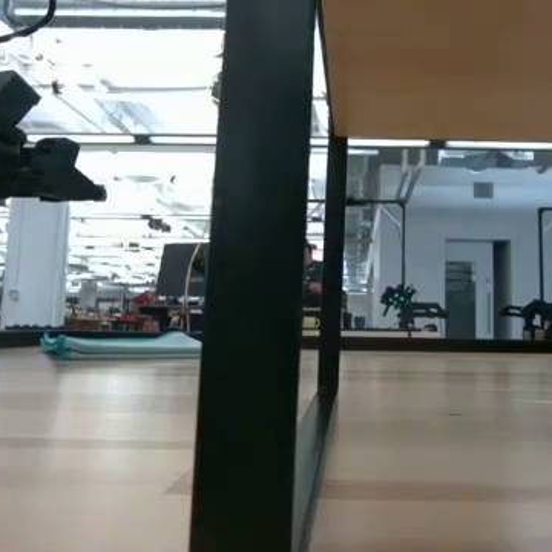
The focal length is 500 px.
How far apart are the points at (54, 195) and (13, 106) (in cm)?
10.5
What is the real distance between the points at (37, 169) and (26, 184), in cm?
1.9
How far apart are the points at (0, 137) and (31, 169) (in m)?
0.058
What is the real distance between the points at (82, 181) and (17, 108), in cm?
8.7
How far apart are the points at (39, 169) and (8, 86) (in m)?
0.097
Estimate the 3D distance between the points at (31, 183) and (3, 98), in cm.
9.4
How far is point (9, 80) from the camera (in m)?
0.476
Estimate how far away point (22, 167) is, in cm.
46.4
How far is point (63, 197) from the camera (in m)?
0.467
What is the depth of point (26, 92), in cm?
49.1
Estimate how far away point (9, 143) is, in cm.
48.3
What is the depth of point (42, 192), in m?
0.454
